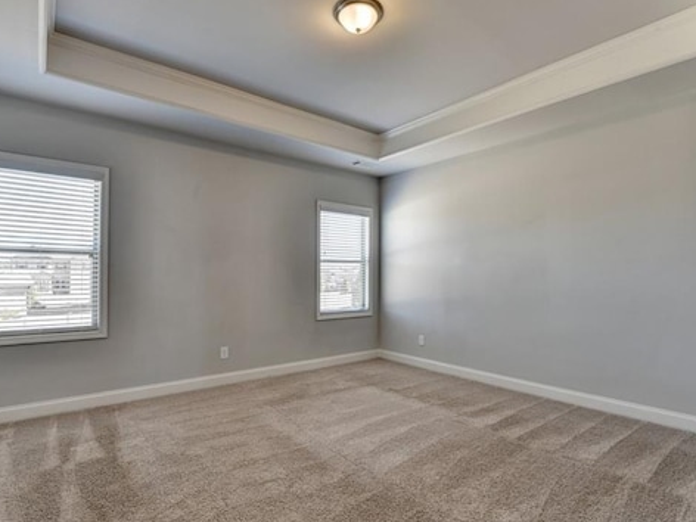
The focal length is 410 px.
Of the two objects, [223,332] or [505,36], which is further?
[223,332]

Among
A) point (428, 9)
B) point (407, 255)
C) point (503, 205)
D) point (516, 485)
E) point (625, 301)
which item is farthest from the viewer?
point (407, 255)

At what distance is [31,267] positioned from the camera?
11.6ft

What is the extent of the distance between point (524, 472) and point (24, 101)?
469 cm

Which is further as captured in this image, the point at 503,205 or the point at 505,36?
the point at 503,205

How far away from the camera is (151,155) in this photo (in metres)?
4.13

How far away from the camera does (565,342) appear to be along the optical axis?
385 cm

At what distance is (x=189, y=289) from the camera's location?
4.31 meters

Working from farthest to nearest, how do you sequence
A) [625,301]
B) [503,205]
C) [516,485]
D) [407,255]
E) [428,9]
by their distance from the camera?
[407,255] > [503,205] > [625,301] > [428,9] > [516,485]

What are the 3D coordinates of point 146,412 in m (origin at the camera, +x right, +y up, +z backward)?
(-1.74, -1.32, -3.59)

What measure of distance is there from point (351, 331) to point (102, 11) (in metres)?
4.15

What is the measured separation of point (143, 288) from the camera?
4.05m

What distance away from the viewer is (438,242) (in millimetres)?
5125

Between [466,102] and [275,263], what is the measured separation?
272 cm

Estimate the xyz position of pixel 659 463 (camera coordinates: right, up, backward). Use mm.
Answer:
(2026, -1316, -2497)

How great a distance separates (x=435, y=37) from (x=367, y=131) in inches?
77.3

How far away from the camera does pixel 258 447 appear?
285 centimetres

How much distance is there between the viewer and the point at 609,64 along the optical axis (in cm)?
298

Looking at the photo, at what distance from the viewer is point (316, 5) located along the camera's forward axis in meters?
2.67

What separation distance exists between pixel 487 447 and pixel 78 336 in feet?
11.6

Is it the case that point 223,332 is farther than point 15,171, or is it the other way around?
point 223,332

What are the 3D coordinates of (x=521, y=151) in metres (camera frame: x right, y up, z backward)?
(1.83, 1.14, -4.27)

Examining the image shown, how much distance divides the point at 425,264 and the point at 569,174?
2.00 metres
